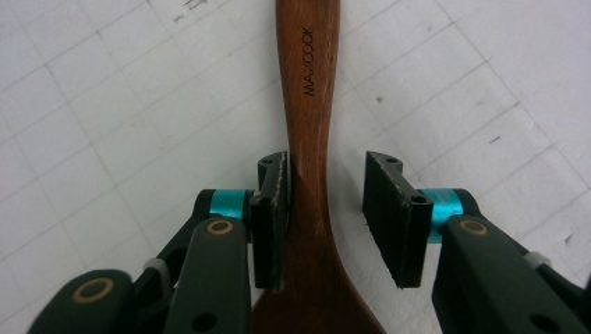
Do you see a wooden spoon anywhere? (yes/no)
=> Yes
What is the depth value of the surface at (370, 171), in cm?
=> 8.9cm
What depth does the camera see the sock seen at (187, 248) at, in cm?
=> Not in this picture
